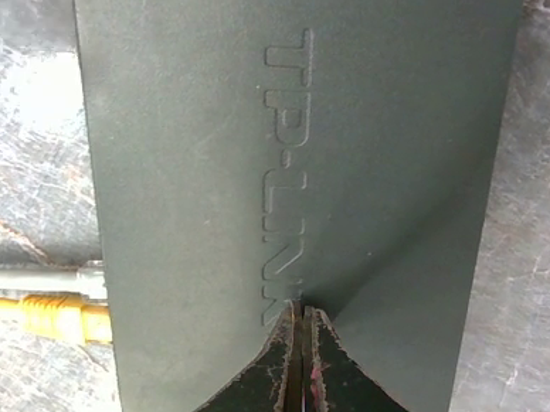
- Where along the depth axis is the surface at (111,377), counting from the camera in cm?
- approx. 19.9cm
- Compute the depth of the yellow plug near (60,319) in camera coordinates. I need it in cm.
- approx. 17.3cm
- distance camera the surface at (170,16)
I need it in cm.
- approx. 12.6cm
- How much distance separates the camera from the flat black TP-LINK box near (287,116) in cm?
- approx. 13.1cm
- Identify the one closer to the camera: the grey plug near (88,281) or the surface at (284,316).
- the surface at (284,316)
